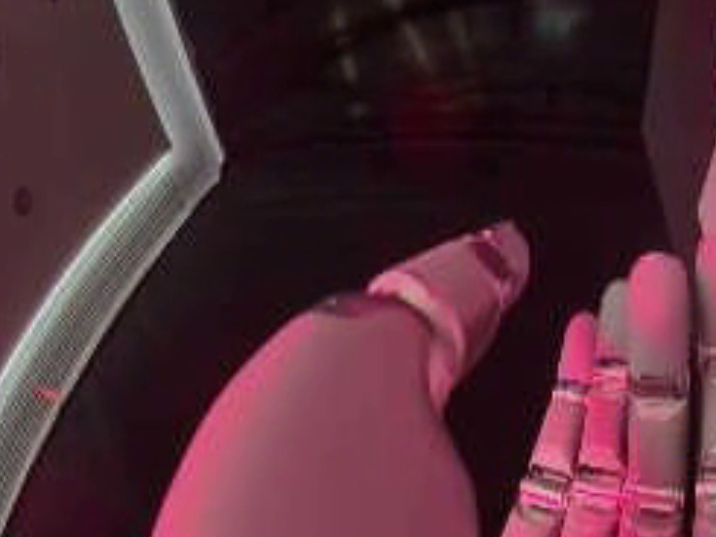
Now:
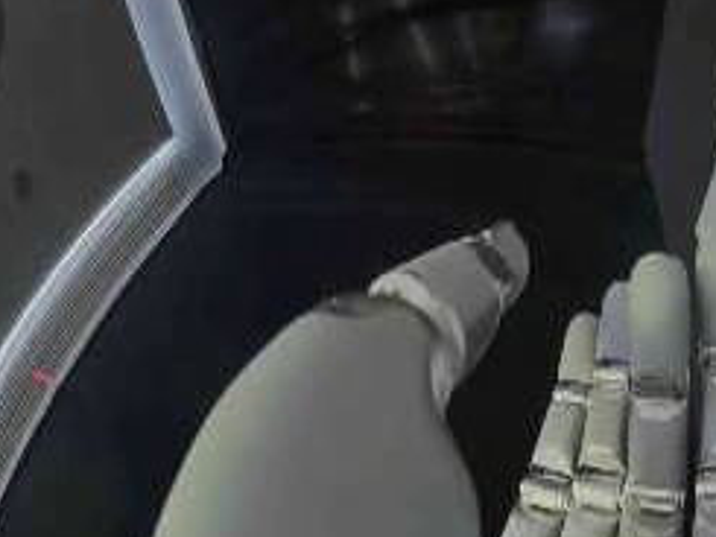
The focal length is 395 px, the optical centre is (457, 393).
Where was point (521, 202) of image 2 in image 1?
[520, 200]
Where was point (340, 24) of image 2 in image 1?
[334, 29]
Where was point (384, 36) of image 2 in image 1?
[378, 38]
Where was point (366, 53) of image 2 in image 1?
[361, 56]
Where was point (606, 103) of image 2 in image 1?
[602, 95]
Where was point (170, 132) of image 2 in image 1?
[168, 144]
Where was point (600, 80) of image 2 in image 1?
[595, 72]
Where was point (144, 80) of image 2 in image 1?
[139, 93]
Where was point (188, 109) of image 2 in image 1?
[185, 120]
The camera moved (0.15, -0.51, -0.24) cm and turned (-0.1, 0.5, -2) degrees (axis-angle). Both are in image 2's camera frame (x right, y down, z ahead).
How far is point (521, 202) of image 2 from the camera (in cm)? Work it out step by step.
Same point in image 1: (520, 200)
Lens distortion: too large to triangulate
Estimated depth ≈ 104.0 cm
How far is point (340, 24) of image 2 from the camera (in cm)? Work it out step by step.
Same point in image 1: (334, 29)
Lens distortion: too large to triangulate
Estimated depth ≈ 102.0 cm
